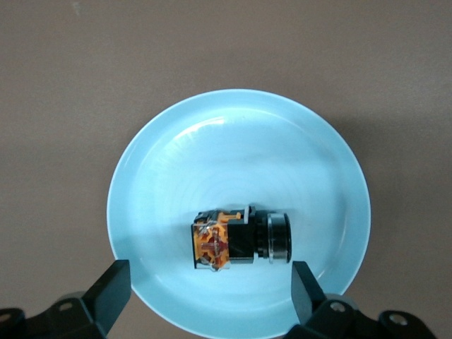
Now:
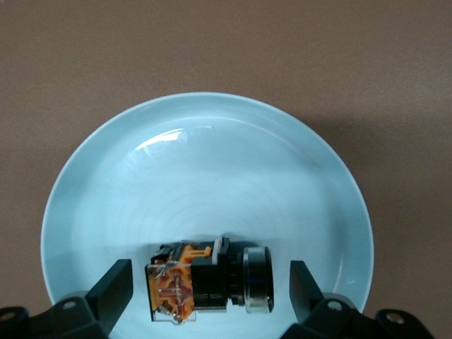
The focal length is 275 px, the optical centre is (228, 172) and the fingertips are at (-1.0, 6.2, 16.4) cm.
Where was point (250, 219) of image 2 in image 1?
[272, 193]
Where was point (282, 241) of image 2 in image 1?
[298, 211]
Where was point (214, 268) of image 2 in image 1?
[246, 226]
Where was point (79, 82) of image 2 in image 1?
[136, 79]
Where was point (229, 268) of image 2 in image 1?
[256, 227]
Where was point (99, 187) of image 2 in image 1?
[149, 165]
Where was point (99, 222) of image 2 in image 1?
[149, 193]
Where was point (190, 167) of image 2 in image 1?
[224, 149]
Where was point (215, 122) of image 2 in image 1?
[246, 113]
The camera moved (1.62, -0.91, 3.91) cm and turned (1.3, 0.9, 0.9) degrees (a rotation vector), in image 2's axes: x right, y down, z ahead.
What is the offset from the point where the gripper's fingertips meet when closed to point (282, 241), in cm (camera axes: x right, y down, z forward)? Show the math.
In image 1: (298, 211)
Lens distortion: small
Corrected for the turn = (298, 211) rotated by (-1.3, -0.9, -0.9) degrees = (294, 216)
Disparity in y = 216 - 241 = -25 px
Pixels from centre = 216 - 172 = 44 px
Depth = (focal length · move down - pixels from centre · move ahead) / disparity = (275 · (-0.91) - 44 · 3.91) / (-25) = (-250.25 - 172.04) / (-25) = -422.29 / (-25) = 16.9 cm
Right of the camera = (x - centre x) · depth / focal length = (282 - 228) · 16.9 / 275 = 3.3 cm
Down from the camera = (y - centre y) · depth / focal length = (241 - 172) · 16.9 / 275 = 4.2 cm
Offset = (right, down, depth) - fingertips = (3.3, 4.2, 16.9) - (-1.0, 6.2, 16.4) = (4.3, -2.0, 0.5) cm
Would closing now pinch that exact spot? no
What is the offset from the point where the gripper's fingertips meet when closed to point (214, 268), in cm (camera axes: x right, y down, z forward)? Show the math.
In image 1: (246, 226)
Lens distortion: small
Corrected for the turn = (246, 226) rotated by (-1.3, -0.9, -0.9) degrees = (243, 232)
Disparity in y = 232 - 268 = -36 px
Pixels from centre = 232 - 172 = 60 px
Depth = (focal length · move down - pixels from centre · move ahead) / disparity = (275 · (-0.91) - 60 · 3.91) / (-36) = (-250.25 - 234.6) / (-36) = -484.85 / (-36) = 13.5 cm
Right of the camera = (x - centre x) · depth / focal length = (214 - 228) · 13.5 / 275 = -0.7 cm
Down from the camera = (y - centre y) · depth / focal length = (268 - 172) · 13.5 / 275 = 4.7 cm
Offset = (right, down, depth) - fingertips = (-0.7, 4.7, 13.5) - (-1.0, 6.2, 16.4) = (0.3, -1.5, -2.9) cm
Would closing now pinch that exact spot? maybe
